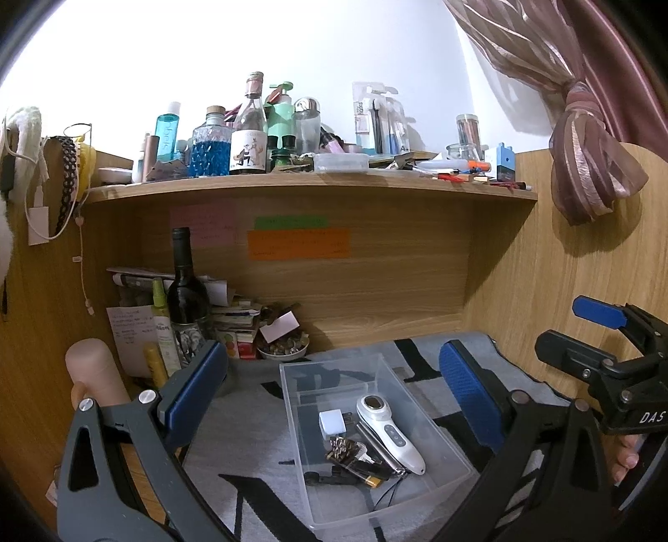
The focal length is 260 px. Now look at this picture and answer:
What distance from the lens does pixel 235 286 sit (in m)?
0.510

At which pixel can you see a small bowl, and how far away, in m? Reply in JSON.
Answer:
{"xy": [284, 348], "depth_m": 0.461}

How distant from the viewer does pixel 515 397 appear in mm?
60

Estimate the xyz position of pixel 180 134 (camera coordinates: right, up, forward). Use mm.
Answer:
(-329, 292, 422)

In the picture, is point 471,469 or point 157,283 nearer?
point 471,469

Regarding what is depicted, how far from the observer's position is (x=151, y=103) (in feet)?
1.274

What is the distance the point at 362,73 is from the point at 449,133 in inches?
10.17

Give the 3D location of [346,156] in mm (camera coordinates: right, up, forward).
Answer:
(14, 127, 267)

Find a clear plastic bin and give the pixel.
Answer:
(434, 488)

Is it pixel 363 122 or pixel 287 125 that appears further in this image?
pixel 363 122

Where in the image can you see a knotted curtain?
[592, 166]

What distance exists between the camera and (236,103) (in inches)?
17.11

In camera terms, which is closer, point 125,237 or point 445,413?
point 445,413

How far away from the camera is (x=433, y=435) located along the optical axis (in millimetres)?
232

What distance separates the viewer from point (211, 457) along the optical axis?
0.242 m

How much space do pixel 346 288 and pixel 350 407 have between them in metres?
0.262

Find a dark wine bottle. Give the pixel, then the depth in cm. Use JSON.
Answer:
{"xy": [188, 292], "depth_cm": 32.4}

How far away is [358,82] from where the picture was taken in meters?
0.422

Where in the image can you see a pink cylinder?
(94, 370)

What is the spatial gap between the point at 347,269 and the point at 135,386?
1.662 feet

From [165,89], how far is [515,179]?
0.798 metres

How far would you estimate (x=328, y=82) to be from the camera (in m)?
0.458

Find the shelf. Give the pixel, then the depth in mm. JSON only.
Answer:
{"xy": [309, 181], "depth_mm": 288}
